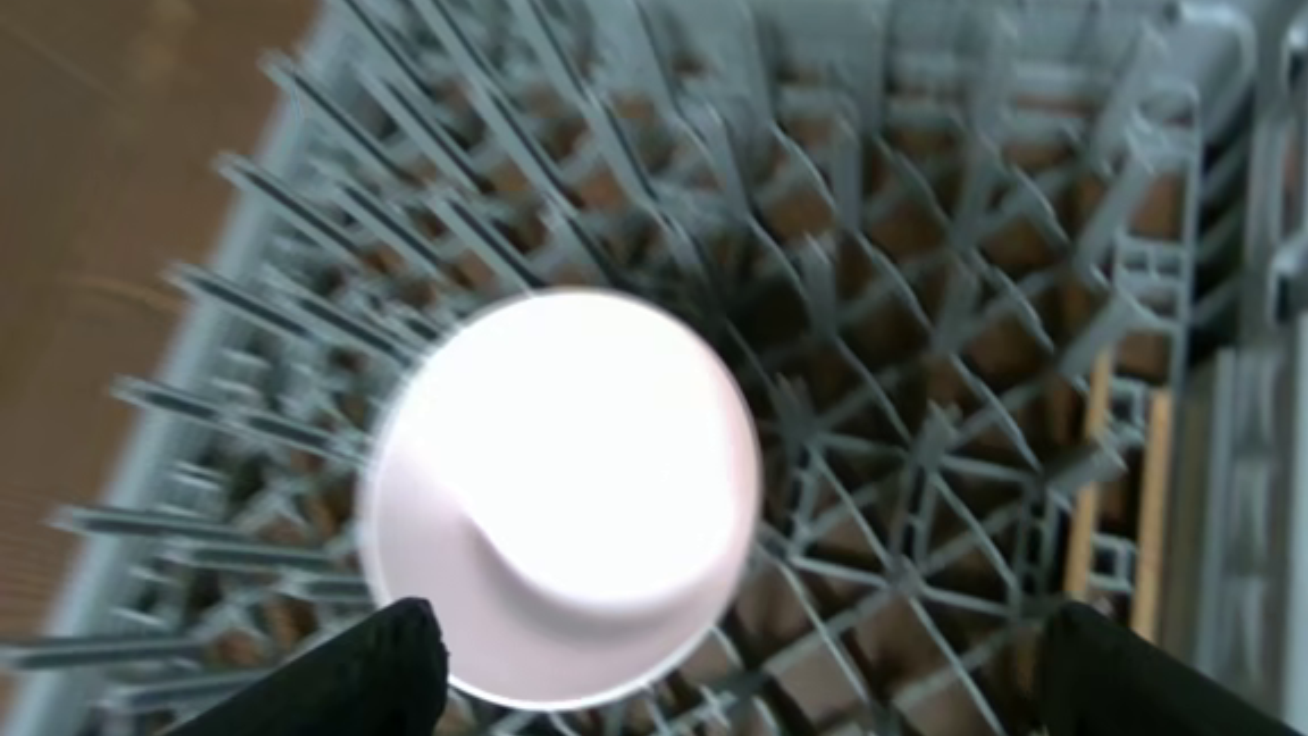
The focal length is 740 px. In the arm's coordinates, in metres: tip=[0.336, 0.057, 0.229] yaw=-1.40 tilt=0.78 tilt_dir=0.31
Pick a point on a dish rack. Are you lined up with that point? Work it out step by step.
Dish rack: at (966, 187)
Where the gripper would land if lowered vertically: (802, 629)
Offset right in the picture ≈ 0.082 m
Offset up in the picture ≈ 0.200 m
Picture right, in the arm's axes = (cos(yaw), sin(yaw)) = (cos(-1.40), sin(-1.40)) = (0.170, -0.985)
Picture up, in the arm's axes = (-sin(yaw), cos(yaw)) = (0.985, 0.170)
Move = offset right × picture right + offset up × picture up = 0.082 × (0.170, -0.985) + 0.200 × (0.985, 0.170) = (0.211, -0.047) m
Target = tip + move = (0.336, 0.057) + (0.211, -0.047) = (0.547, 0.010) m
Distance to move = √(0.211² + (-0.047)²) = 0.216 m
Lined up (within 0.02 m)? 0.216 ≥ 0.02, so no
